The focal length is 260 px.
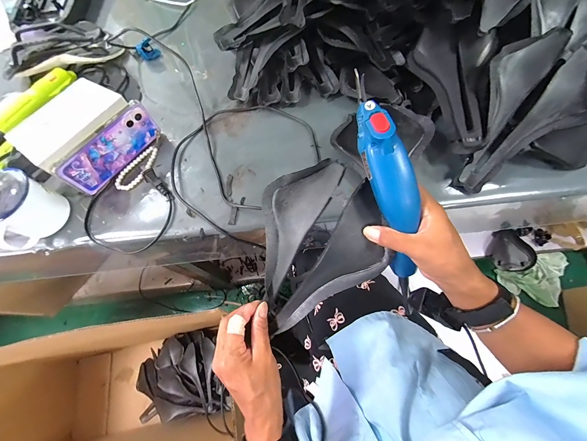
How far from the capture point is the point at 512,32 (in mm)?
404

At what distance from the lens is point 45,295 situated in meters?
0.974

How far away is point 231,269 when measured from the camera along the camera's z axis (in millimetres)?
1061

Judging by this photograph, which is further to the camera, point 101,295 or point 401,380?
point 101,295

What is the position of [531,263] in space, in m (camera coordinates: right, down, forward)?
(0.949, 0.169, 1.049)

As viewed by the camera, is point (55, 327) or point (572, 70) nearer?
point (572, 70)

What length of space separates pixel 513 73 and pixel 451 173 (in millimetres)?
157

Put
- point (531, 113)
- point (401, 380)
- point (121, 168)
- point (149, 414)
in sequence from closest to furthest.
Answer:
point (401, 380), point (531, 113), point (121, 168), point (149, 414)

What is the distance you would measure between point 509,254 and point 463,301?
3.341 feet

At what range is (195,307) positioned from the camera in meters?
1.184

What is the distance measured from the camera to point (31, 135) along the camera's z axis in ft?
1.306

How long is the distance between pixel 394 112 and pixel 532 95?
7.49 inches

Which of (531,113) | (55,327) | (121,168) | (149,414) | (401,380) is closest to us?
(401,380)

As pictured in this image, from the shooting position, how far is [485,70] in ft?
1.324

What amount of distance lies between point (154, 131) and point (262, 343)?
0.414m

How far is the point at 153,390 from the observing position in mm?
1020

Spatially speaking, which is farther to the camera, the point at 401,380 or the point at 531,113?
the point at 531,113

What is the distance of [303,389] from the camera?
0.542 meters

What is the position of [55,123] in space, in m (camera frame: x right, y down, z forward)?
(-0.367, -0.149, 0.407)

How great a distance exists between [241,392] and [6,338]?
1587mm

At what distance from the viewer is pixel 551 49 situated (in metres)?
0.371

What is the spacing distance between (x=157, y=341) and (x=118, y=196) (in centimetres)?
90.9

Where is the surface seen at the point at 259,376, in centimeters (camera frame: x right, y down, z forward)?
(-3.6, 16.7, 28.3)
